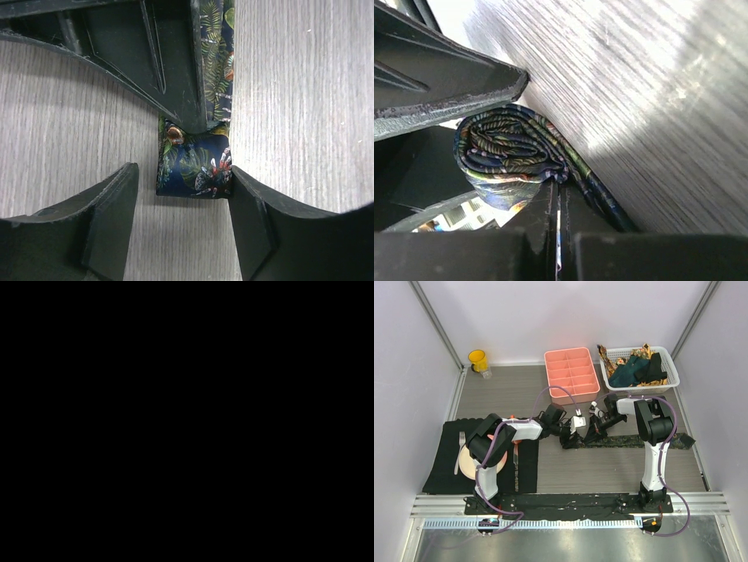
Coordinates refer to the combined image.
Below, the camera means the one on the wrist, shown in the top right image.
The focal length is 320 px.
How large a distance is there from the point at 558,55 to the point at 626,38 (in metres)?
0.035

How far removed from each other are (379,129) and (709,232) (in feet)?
0.357

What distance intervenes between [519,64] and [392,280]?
109 millimetres

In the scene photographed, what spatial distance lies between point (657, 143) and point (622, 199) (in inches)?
1.84

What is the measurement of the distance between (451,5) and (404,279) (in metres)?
0.184

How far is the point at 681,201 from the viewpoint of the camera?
0.246ft

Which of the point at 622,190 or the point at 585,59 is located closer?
the point at 585,59

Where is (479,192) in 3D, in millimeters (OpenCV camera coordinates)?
(-37, 24, 147)

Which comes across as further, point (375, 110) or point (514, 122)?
point (514, 122)

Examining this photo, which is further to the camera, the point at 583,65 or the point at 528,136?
the point at 528,136

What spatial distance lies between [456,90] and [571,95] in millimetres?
47

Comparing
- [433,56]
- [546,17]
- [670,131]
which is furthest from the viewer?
[433,56]

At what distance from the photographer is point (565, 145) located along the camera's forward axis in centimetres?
13.0

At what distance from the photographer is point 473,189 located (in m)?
0.168

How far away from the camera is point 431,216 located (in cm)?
17.7

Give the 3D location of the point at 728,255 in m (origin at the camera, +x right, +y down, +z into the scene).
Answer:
(0.017, 0.012, 0.033)

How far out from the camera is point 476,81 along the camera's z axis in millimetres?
123

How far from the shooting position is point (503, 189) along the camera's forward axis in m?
0.136

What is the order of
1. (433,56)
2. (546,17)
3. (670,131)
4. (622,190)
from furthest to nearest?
(433,56), (622,190), (546,17), (670,131)

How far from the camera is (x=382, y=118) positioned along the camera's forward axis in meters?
0.111

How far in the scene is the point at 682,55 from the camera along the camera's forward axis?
4.9cm

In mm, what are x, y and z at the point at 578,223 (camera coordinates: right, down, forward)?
(5, 23, 91)

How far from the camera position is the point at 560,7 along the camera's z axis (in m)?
0.075
